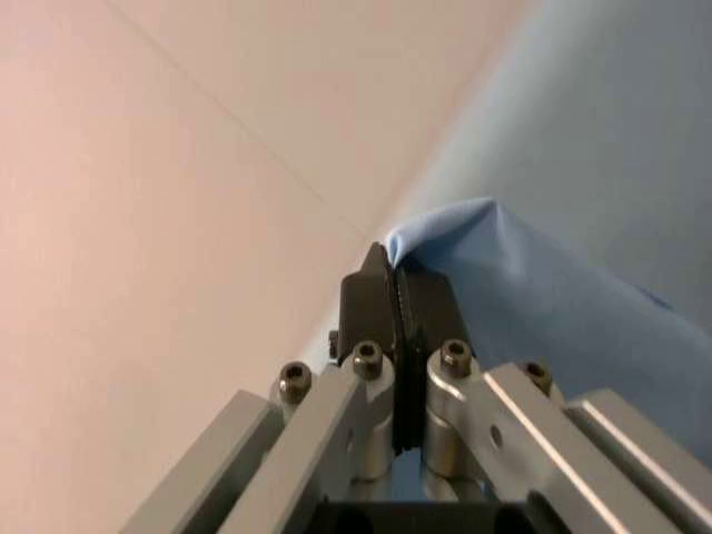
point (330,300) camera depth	0.645 m.
